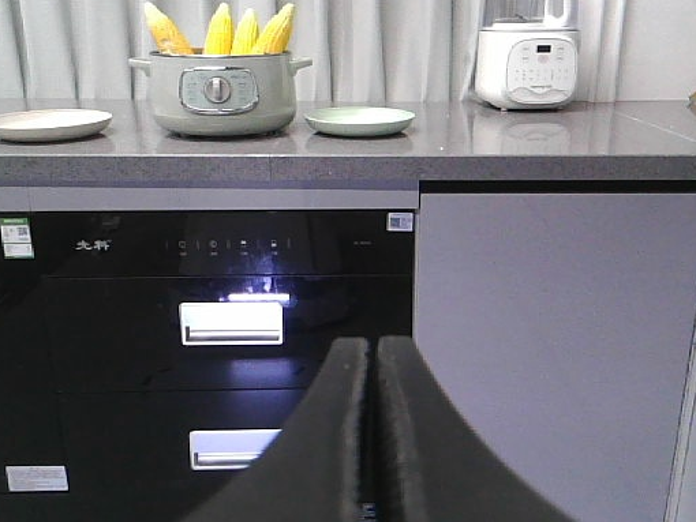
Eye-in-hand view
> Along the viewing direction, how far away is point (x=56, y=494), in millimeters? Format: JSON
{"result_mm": 1224}
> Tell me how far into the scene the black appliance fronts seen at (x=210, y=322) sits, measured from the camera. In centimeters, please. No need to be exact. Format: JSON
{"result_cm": 111}
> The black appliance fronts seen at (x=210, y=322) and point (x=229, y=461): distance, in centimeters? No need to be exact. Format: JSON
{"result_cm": 26}
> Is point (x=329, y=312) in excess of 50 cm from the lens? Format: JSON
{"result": true}
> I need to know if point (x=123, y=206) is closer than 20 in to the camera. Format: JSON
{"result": false}
